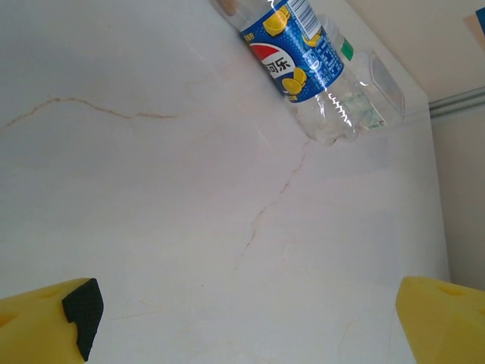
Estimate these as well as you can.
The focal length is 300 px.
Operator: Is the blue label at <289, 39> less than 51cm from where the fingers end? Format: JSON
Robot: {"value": true}
